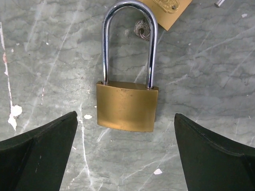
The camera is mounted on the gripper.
1. tool tip to the large brass padlock @ (126, 106), distance please
In metres, please.
0.012 m away.
